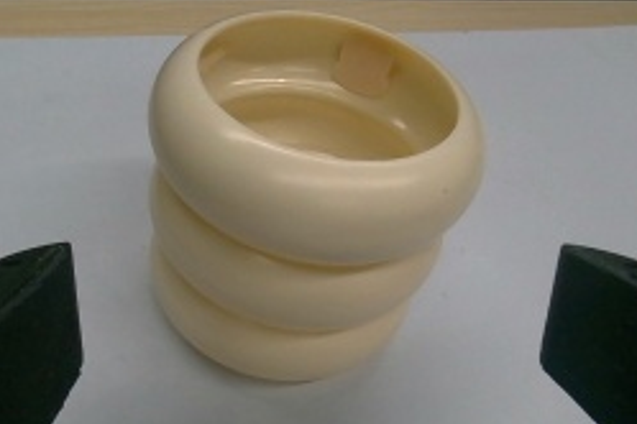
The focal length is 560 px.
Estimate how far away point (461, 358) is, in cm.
22.7
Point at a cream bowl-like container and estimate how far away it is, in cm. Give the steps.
Pixel: (315, 123)
Edge pixels: (315, 14), (315, 376)
Size in pixels = 376 - 14 = 362 px
Actual size ≈ 12.7 cm
Depth = focal length · actual size / size in pixels = 560 · 12.7 / 362 = 19.6 cm
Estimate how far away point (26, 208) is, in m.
0.251
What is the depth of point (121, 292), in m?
0.229
